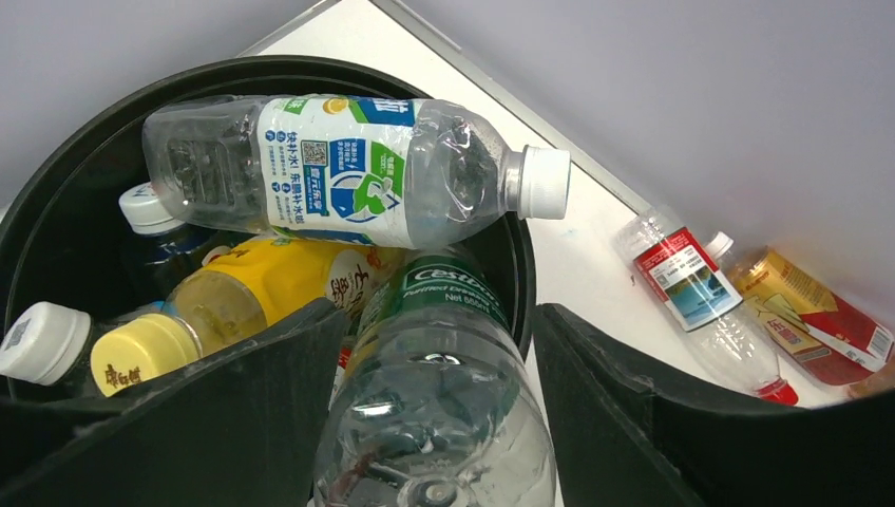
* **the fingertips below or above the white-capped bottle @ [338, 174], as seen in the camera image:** below
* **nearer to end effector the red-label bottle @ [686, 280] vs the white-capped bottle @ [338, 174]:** the white-capped bottle
